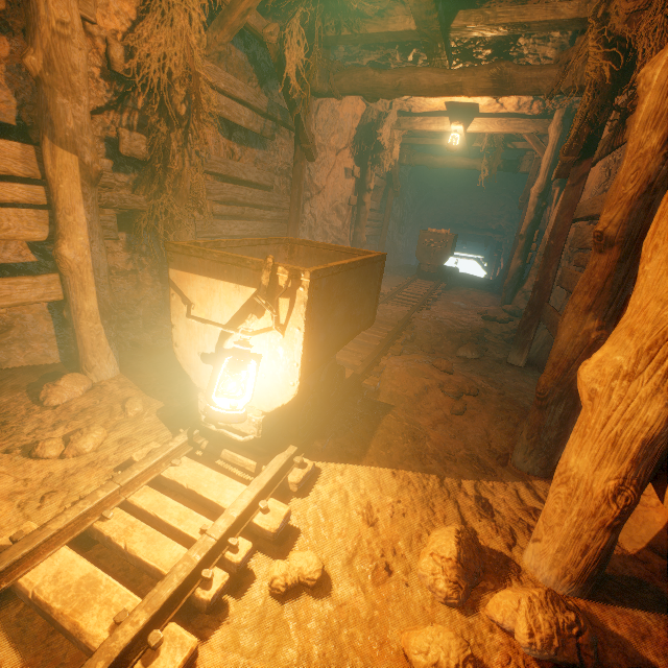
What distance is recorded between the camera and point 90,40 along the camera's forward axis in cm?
294

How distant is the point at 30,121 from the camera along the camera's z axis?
111 inches

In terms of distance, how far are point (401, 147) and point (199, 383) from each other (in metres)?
11.0

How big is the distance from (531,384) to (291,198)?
193 inches

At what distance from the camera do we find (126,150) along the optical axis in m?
3.34

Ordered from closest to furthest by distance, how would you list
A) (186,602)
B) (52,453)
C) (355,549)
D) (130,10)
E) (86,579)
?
(86,579) → (186,602) → (355,549) → (52,453) → (130,10)

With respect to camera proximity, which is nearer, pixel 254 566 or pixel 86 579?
pixel 86 579

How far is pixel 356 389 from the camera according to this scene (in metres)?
3.53

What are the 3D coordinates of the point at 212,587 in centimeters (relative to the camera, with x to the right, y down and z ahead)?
(-58, 121, 160)

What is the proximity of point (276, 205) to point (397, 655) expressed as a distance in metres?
5.86

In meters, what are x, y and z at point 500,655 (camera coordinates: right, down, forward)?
(0.77, 1.48, 1.54)

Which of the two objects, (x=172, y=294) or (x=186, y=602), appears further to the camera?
(x=172, y=294)

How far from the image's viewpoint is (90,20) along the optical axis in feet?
9.17

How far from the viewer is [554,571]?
1838 mm

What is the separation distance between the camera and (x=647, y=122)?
2059 mm

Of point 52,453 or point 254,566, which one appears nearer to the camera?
point 254,566

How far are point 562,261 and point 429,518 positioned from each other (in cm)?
663

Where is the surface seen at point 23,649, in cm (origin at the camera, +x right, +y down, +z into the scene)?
(-129, 132, 139)

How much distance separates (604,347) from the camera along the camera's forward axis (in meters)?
1.63

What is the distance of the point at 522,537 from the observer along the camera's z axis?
2.25 metres

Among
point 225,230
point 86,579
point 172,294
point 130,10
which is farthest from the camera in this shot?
point 225,230

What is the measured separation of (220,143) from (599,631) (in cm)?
599

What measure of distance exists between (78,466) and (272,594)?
170 centimetres
